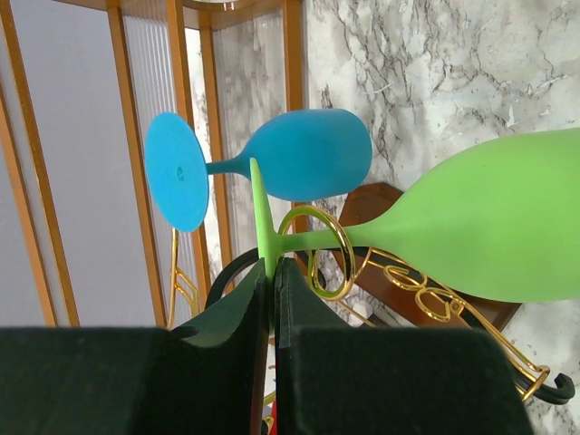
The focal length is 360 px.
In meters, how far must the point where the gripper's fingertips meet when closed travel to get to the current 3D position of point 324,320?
0.07

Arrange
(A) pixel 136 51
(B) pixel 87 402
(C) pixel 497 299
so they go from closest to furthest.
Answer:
(B) pixel 87 402, (C) pixel 497 299, (A) pixel 136 51

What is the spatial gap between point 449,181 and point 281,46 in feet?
1.27

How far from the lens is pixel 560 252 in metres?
0.14

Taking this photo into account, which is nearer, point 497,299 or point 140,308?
point 497,299

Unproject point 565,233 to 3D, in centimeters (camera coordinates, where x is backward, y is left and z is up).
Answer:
(-13.7, -10.6, -0.4)

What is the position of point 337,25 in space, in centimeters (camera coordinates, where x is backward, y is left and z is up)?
(-41.0, -5.1, 22.8)

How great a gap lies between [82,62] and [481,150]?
1.642 feet

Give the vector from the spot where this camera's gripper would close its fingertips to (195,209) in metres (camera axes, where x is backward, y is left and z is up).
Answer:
(-0.067, 0.053, 0.026)

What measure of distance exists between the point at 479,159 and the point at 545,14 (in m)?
0.24

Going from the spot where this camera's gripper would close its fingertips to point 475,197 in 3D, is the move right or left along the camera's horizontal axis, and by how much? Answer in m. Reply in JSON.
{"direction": "right", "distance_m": 0.083}

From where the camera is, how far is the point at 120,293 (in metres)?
0.53

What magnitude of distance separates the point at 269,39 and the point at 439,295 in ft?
1.27

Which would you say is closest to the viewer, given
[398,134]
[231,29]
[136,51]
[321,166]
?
[321,166]

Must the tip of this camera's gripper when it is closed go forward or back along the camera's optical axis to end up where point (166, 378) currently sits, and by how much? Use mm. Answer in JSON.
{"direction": "back", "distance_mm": 113}

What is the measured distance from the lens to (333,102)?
438 millimetres

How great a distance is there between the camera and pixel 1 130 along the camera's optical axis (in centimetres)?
36.1

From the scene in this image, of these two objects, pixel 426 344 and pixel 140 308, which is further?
pixel 140 308

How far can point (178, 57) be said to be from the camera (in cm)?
36.3

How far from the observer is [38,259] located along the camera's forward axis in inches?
15.62

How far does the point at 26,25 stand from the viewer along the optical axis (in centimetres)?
30.2

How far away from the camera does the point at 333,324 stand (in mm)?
80

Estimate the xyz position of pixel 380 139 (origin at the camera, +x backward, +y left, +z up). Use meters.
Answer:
(-0.408, -0.100, 0.096)

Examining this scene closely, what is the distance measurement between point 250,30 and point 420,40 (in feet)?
0.82

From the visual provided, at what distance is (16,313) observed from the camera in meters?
0.52

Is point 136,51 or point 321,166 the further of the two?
point 136,51

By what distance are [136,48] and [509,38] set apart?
0.40 metres
